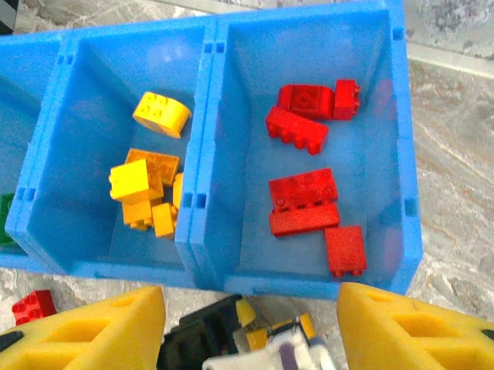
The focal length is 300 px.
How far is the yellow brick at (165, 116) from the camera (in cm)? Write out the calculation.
True span ≈ 5.8 cm
Opposite edges: (139, 102), (183, 125)
Apparent span = sqrt((183 - 139)^2 + (125 - 102)^2) = 50 px
Distance from the camera = focal length * true span / apparent span = 300 * 5.8 / 50 = 34.8 cm
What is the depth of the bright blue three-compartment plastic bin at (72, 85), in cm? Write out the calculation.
True span ≈ 23.9 cm
Opposite edges: (194, 17), (213, 288)
Apparent span = sqrt((213 - 194)^2 + (288 - 17)^2) = 272 px
Distance from the camera = focal length * true span / apparent span = 300 * 23.9 / 272 = 26.4 cm
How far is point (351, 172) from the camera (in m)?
0.31
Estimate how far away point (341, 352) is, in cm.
27.3
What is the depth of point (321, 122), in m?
0.34
